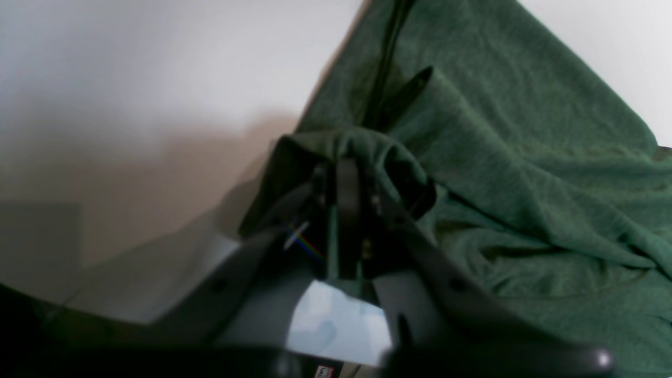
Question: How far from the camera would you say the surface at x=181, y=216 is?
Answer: Roughly 113 millimetres

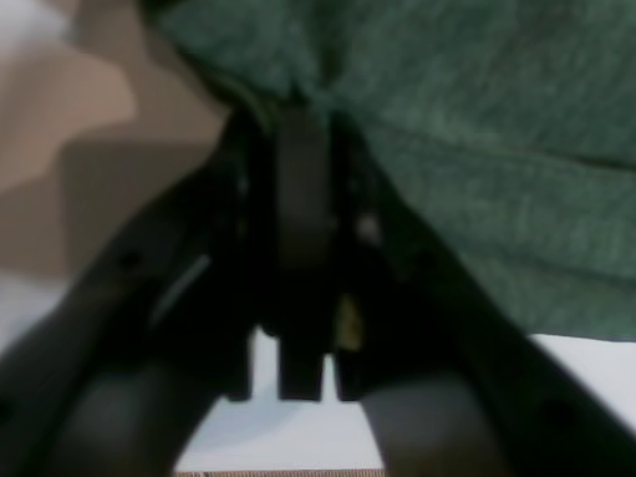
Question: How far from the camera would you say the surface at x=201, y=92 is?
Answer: Roughly 109 millimetres

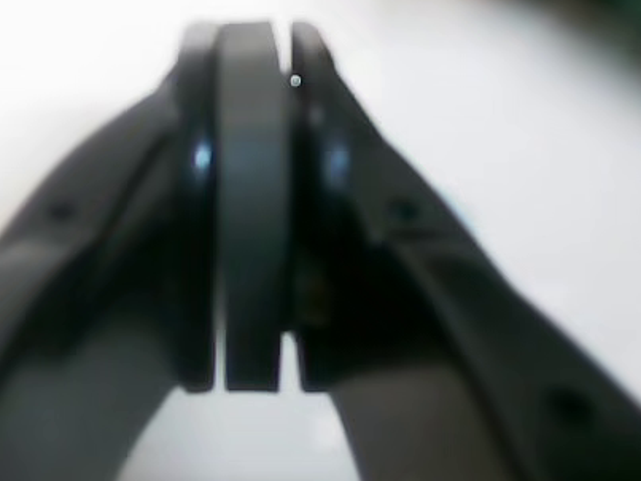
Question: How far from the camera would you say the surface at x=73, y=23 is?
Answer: Roughly 151 millimetres

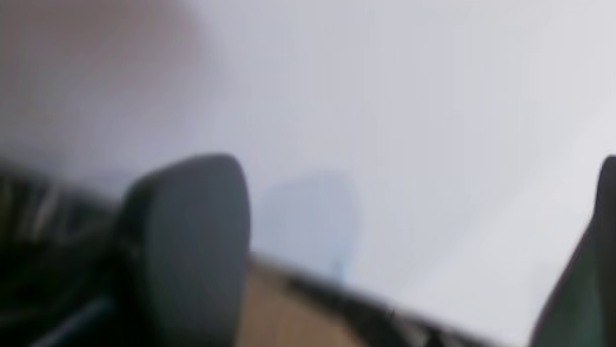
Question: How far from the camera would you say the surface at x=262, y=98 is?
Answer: Roughly 249 millimetres

